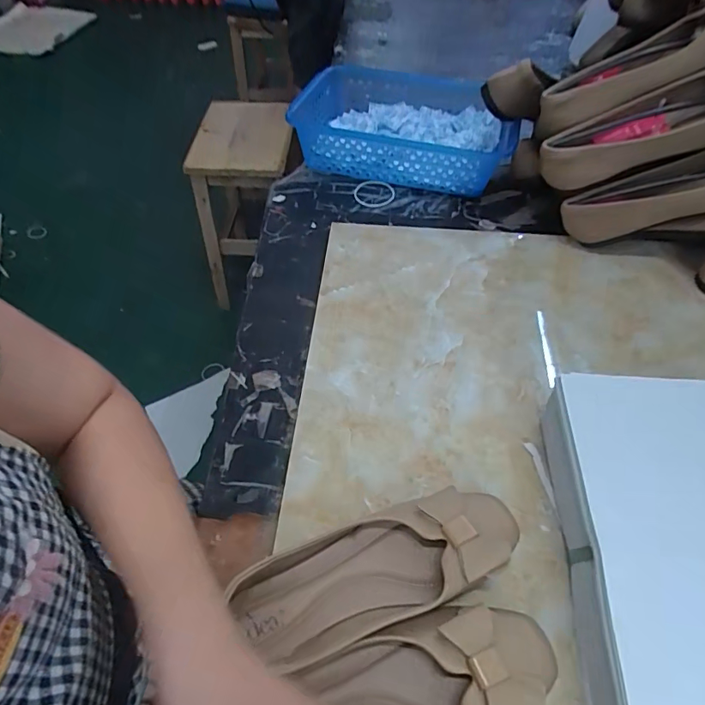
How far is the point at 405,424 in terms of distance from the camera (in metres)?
0.483

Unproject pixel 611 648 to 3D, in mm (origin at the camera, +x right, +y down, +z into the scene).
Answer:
(188, 215, 344)

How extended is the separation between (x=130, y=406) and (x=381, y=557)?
234 millimetres

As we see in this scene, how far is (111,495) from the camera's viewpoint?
0.995 feet

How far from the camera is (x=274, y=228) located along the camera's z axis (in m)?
0.685

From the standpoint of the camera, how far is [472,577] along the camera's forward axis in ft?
1.158

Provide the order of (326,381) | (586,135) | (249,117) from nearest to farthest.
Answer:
(326,381), (586,135), (249,117)

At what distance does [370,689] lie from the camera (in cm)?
33.5

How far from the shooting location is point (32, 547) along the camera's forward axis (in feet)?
0.688

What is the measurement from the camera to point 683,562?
40.2 cm

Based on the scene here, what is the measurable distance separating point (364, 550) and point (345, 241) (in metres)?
0.409

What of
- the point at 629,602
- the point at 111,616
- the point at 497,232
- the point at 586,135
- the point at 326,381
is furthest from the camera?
the point at 497,232

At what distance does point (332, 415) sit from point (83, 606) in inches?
10.57

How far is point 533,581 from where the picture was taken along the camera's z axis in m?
0.397

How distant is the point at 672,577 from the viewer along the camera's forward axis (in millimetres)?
401

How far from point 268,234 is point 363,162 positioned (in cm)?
18.9

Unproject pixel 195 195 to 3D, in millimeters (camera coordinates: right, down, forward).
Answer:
(-390, -390, 1194)

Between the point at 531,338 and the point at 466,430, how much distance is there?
0.496ft

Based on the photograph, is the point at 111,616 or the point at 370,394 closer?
the point at 111,616

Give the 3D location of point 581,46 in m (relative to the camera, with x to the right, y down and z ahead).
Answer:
(0.531, -0.710, 1.152)

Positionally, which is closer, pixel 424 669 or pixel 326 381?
pixel 424 669

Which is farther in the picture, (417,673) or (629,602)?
(629,602)

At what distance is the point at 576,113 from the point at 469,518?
0.496 meters
